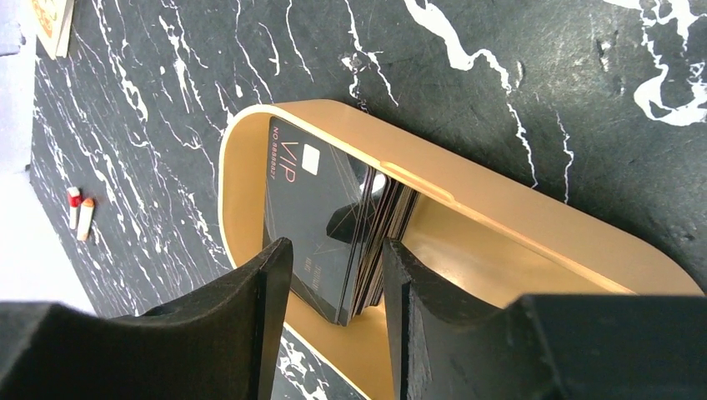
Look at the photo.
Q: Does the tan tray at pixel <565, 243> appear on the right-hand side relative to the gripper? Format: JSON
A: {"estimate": true}
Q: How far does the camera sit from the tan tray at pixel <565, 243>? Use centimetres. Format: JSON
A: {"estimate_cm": 9.0}
